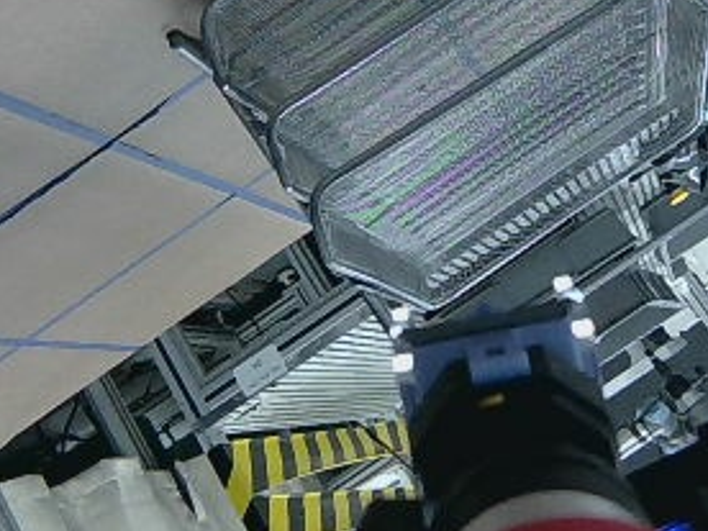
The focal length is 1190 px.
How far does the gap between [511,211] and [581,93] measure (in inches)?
5.76

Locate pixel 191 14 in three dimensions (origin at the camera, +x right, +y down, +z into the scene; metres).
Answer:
(-0.103, -0.159, 0.748)

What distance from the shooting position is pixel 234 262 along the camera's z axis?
1.27 metres

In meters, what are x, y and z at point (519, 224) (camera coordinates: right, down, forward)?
(0.130, -0.032, 0.927)

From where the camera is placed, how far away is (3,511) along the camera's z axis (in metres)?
1.39

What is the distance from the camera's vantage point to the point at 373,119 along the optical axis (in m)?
0.78

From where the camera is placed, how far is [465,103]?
683mm

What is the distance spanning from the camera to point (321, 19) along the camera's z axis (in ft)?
2.62

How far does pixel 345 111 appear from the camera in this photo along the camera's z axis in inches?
30.13

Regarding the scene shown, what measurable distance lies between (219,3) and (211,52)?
0.129ft

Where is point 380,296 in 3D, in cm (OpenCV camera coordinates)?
(1.9, 2.1, 82.7)

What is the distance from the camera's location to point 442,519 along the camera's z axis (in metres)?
0.14

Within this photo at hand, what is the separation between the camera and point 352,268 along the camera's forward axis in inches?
29.30

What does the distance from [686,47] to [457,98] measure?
8.21 inches

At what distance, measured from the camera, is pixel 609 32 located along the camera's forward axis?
702mm
